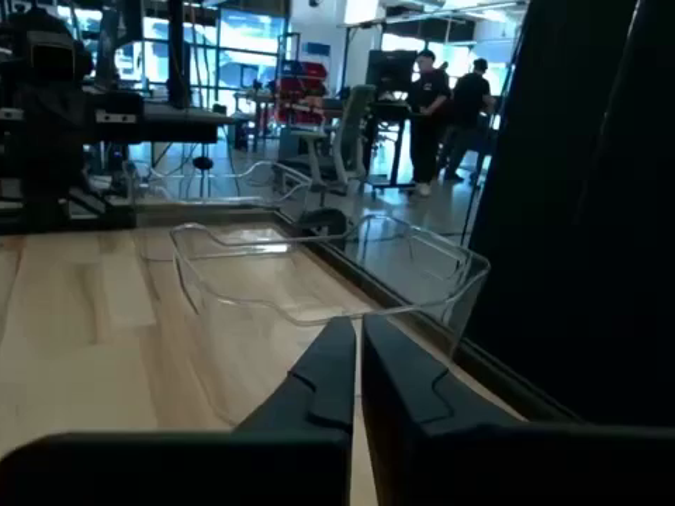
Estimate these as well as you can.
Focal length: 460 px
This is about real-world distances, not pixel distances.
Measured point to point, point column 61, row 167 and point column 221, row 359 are 42.9 centimetres apart.
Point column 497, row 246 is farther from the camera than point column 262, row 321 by 126.9 centimetres.
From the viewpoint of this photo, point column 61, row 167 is 62.8 centimetres away.
